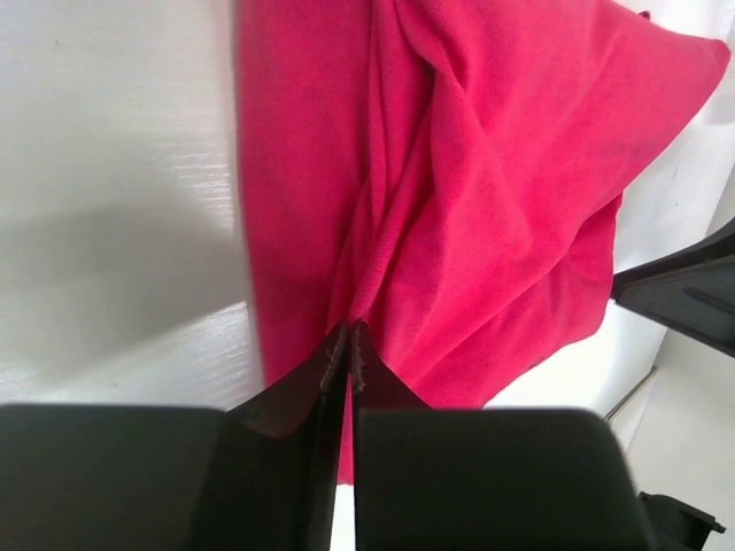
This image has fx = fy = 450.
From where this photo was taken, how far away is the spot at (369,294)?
Its depth is about 0.151m.
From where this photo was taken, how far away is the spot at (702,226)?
Its depth is about 0.572m.
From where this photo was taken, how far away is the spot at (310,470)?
Its depth is about 0.062m.
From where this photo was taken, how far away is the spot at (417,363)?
Its depth is about 0.185m.
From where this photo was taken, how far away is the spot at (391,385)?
Its depth is about 0.093m.
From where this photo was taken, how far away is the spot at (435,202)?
Its depth is about 0.149m.
